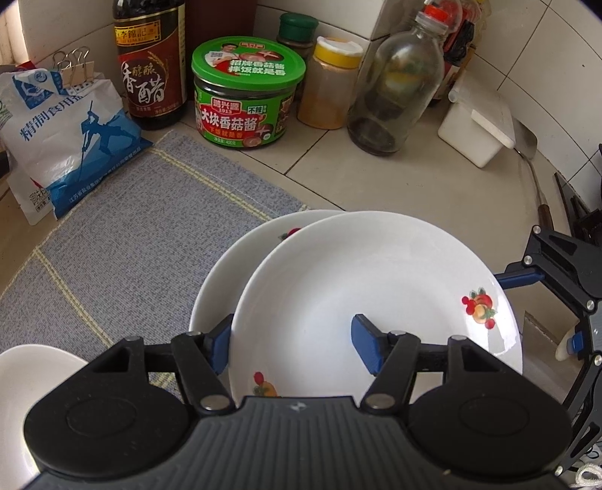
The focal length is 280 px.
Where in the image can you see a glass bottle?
[398, 87]

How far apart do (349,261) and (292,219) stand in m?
0.044

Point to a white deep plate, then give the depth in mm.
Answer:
(376, 286), 173 mm

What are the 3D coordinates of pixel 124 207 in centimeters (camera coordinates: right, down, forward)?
(-14.3, -3.7, 19.8)

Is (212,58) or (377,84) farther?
(377,84)

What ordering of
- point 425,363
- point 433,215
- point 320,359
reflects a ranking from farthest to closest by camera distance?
point 433,215 → point 320,359 → point 425,363

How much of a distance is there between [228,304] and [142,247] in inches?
3.59

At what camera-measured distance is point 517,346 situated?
13.1 cm

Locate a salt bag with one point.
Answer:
[67,143]

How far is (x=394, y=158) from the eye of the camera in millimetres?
293

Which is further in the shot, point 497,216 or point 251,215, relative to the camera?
point 497,216

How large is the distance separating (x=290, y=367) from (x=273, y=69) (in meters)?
0.227

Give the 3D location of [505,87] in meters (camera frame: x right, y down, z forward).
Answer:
(0.500, -0.397, 0.446)

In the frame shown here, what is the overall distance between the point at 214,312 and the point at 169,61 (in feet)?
0.722

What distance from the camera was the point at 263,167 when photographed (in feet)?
0.809

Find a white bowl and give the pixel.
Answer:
(34, 377)

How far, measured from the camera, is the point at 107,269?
0.565ft

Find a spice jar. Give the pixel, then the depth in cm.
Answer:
[333, 83], 24.4 cm

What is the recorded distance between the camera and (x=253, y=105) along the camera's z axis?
0.208 metres

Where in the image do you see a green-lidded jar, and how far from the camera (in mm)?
(245, 98), 200 mm

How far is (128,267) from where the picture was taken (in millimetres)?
177

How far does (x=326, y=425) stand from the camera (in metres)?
0.052

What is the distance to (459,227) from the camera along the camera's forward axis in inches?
10.49
